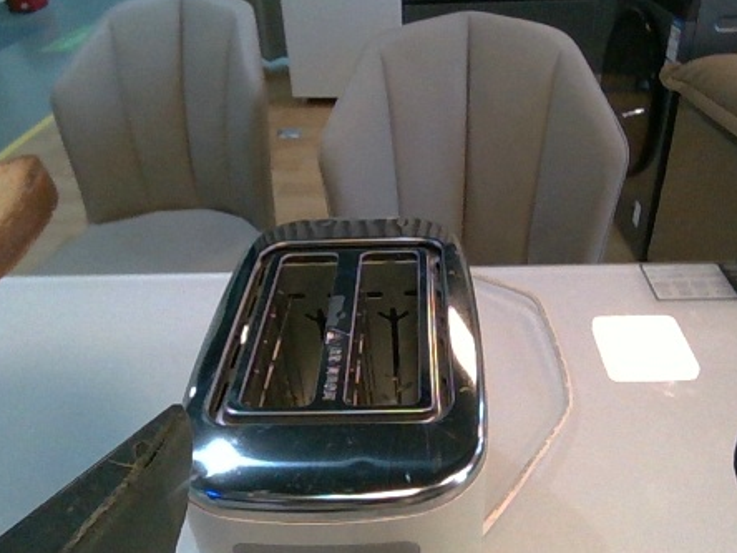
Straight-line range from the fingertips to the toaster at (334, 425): 21.3 cm.
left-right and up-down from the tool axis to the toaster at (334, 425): 4.3 cm to the left, 13.9 cm down.
